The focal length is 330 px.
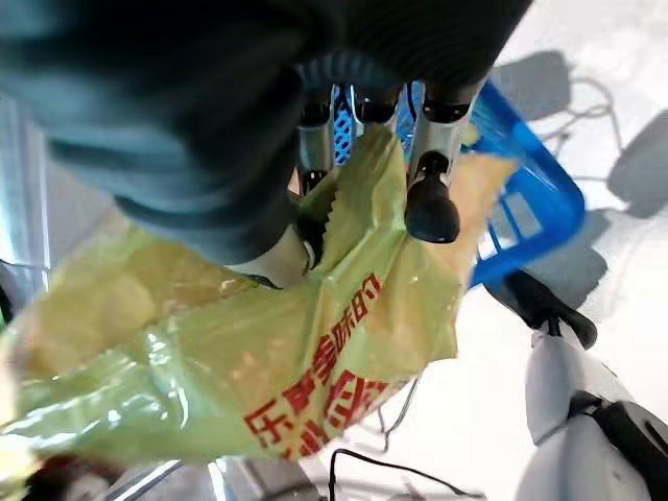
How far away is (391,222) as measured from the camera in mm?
114

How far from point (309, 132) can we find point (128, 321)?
10.7 cm

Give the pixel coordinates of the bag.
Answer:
(262, 346)

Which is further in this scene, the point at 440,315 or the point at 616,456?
the point at 616,456

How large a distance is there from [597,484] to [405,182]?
23.7 cm

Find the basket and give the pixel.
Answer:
[532,199]

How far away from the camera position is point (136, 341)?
0.108 metres

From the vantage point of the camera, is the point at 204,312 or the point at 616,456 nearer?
the point at 204,312

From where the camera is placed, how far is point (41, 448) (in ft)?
0.362

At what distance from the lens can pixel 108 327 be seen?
0.449 ft

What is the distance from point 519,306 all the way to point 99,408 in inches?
26.12

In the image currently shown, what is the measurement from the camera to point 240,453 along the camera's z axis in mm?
106

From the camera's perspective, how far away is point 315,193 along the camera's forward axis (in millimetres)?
126

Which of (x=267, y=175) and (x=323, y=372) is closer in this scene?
(x=267, y=175)

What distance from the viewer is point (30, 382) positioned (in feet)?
0.392

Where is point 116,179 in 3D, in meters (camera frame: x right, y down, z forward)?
(-0.034, -0.015, 0.056)

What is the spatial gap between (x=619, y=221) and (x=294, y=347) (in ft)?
2.170

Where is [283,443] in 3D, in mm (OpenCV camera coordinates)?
(-11, 58, 108)

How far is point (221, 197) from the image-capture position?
0.205 ft
